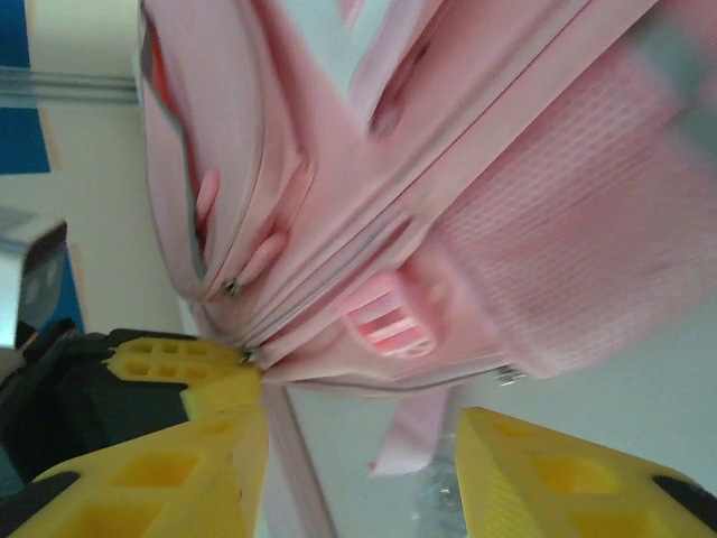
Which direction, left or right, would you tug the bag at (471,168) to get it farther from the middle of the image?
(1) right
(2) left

(1) right

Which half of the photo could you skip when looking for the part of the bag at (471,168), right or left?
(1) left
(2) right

(1) left

